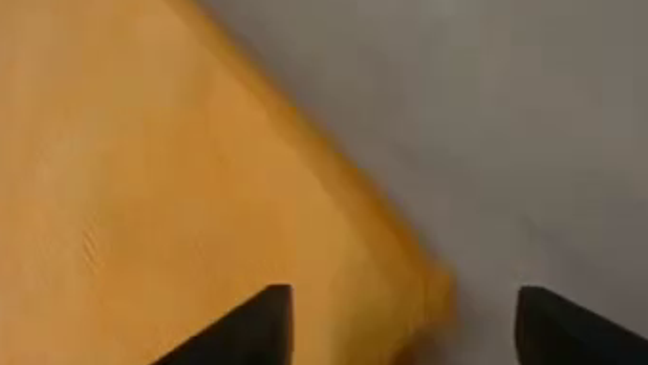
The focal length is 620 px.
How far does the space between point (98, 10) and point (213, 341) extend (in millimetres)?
152

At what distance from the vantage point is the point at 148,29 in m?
0.189

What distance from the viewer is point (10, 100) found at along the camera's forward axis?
203 mm

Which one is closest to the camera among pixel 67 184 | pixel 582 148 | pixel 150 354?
pixel 582 148

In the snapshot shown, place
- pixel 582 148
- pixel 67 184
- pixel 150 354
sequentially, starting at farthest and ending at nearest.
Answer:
pixel 67 184 > pixel 150 354 > pixel 582 148

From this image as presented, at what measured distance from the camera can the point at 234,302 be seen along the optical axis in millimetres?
148

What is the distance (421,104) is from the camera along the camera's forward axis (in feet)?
0.475

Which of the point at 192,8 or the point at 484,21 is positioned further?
the point at 192,8

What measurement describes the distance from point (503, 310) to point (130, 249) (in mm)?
97

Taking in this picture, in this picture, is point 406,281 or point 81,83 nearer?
point 406,281

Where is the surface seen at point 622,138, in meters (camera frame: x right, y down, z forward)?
(0.061, -0.009, 0.124)

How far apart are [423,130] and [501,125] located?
0.018 metres

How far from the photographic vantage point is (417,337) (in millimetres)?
128

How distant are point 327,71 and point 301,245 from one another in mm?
45

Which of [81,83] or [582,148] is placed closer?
[582,148]

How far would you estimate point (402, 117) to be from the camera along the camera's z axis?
0.478ft

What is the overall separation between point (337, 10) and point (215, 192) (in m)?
0.057

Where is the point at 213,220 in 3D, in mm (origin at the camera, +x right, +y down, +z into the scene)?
(-28, 10, 158)

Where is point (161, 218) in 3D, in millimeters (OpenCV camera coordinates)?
(-42, 10, 165)

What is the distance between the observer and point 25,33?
0.210m

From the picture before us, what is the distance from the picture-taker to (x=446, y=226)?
13.3 centimetres

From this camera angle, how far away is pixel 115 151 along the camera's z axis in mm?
179
